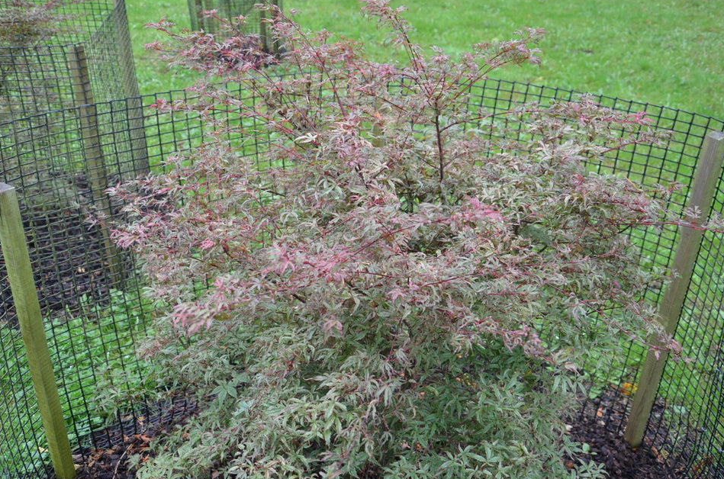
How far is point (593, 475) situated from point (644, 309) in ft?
2.20

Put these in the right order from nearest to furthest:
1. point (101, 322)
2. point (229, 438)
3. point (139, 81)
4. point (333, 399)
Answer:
point (333, 399) → point (229, 438) → point (101, 322) → point (139, 81)

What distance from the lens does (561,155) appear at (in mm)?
2398

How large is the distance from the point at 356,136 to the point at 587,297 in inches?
41.7

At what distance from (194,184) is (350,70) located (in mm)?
802

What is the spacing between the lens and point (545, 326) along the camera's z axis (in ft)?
7.92

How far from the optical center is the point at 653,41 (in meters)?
9.13

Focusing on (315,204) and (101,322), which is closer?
(315,204)

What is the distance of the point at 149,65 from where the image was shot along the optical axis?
832cm

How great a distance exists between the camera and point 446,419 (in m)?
2.26

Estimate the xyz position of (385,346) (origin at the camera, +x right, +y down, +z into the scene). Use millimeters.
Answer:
(80, 362, 2110)

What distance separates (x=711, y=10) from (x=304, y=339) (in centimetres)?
1145

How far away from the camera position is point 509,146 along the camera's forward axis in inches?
112

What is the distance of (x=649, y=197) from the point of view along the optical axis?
294 centimetres

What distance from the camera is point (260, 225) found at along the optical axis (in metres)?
2.16

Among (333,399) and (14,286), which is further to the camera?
(14,286)

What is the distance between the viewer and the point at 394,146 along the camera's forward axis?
8.37ft

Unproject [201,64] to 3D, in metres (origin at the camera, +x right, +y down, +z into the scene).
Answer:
(-0.68, -0.74, 2.70)

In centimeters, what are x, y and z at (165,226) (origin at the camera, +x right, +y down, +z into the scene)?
(-72, -5, 234)

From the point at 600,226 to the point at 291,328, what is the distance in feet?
4.04

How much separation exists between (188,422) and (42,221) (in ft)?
8.49

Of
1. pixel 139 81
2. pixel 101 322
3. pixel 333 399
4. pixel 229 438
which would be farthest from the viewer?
pixel 139 81

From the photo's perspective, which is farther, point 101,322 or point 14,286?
point 101,322
